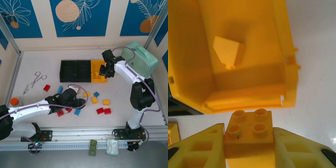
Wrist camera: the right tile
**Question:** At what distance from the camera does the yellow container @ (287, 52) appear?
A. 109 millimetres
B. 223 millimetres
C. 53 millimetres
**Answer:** A. 109 millimetres

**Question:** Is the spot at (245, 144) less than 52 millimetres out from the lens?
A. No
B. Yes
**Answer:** A. No

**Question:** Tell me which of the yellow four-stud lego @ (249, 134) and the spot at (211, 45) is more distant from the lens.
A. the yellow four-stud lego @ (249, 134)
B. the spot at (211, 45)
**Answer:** B. the spot at (211, 45)

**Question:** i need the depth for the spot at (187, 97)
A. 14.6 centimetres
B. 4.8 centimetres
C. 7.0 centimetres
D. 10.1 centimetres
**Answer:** A. 14.6 centimetres

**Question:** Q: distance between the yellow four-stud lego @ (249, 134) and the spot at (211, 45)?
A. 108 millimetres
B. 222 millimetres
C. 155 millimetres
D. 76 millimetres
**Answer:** C. 155 millimetres

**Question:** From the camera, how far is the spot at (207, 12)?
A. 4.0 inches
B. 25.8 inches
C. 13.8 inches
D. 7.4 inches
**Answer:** D. 7.4 inches

